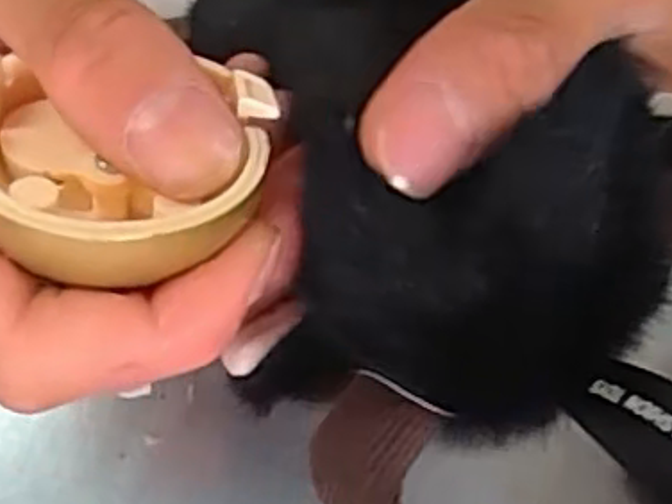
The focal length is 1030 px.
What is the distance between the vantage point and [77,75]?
0.510 ft

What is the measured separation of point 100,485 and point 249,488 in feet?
0.134

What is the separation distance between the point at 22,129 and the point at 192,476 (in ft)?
0.461

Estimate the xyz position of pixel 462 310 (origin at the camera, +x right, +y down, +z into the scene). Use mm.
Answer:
(19, 9, 156)

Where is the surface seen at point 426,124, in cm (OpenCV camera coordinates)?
(1.4, -2.0, 16.3)

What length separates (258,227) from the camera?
0.163m

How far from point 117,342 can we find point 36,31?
5.0 cm

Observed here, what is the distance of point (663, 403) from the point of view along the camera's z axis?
145 millimetres

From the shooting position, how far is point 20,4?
158mm

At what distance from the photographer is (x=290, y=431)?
0.289m

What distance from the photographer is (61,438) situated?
0.281 m

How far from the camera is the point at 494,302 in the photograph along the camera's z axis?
0.154 m

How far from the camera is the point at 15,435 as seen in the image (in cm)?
28.0

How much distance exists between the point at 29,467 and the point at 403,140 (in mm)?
169

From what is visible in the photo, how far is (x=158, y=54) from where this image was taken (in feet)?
0.518

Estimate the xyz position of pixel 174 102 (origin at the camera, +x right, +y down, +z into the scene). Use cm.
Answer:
(-2.5, -2.3, 15.7)

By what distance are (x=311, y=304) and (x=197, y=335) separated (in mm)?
24
